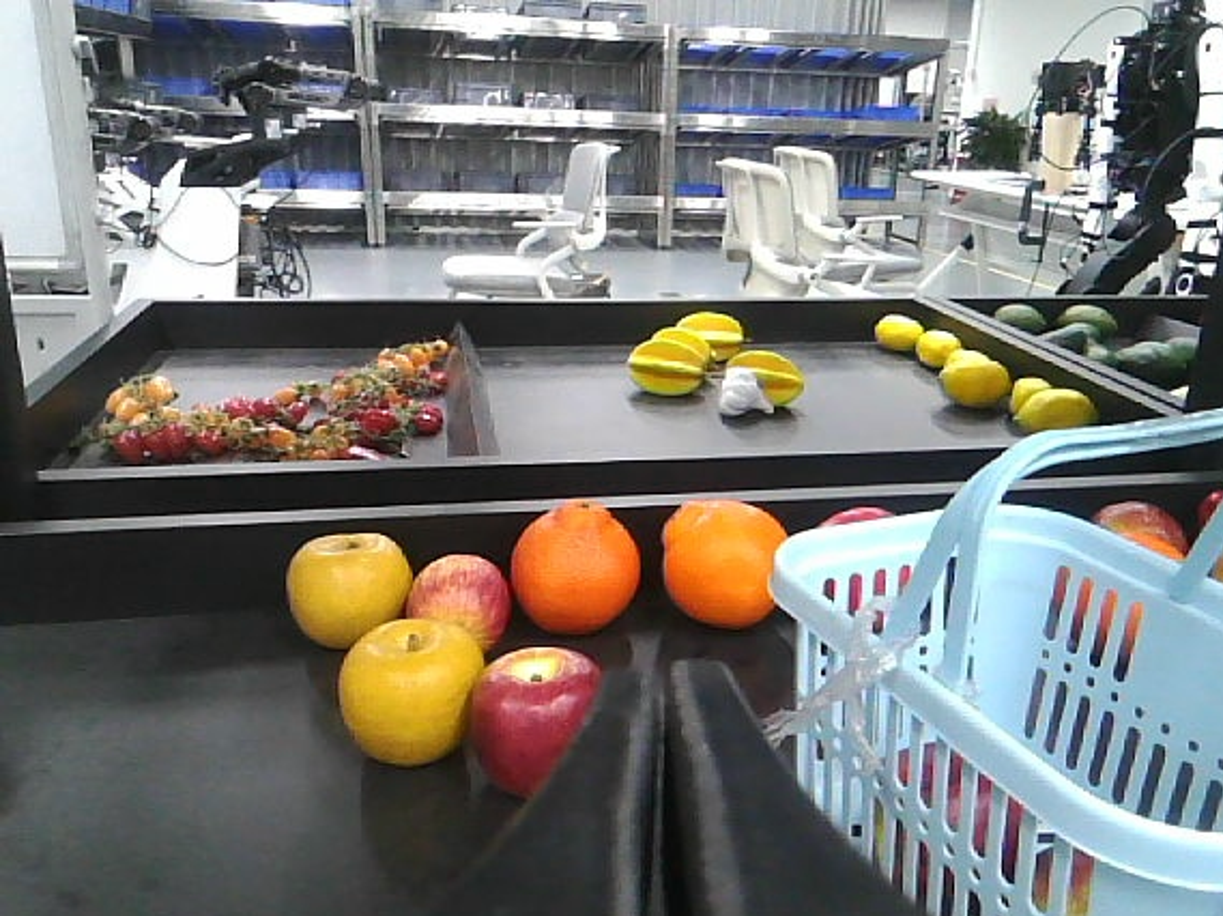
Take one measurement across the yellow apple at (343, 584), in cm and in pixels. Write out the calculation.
Actual span ≈ 8.0 cm
Opposite edges: (294, 615), (399, 549)
Span in the image = √((399 - 294)² + (615 - 549)²) = 124 px
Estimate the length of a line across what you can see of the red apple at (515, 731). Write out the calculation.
Actual span ≈ 7.8 cm
Opposite edges: (492, 779), (557, 648)
Span in the image = √((557 - 492)² + (779 - 648)²) = 146 px
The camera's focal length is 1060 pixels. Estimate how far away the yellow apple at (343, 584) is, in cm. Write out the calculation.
Depth = focal length · actual span / span in the image = 1060 · 8.0 / 124 = 68.4 cm
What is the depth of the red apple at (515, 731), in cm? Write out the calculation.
Depth = focal length · actual span / span in the image = 1060 · 7.8 / 146 = 56.6 cm
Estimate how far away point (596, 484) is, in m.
0.920
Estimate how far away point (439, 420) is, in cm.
121.1
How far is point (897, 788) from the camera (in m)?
0.460
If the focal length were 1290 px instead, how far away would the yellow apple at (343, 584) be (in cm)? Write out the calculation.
Depth = focal length · actual span / span in the image = 1290 · 8.0 / 124 = 83.2 cm
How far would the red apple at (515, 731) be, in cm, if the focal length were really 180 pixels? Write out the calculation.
Depth = focal length · actual span / span in the image = 180 · 7.8 / 146 = 9.6 cm
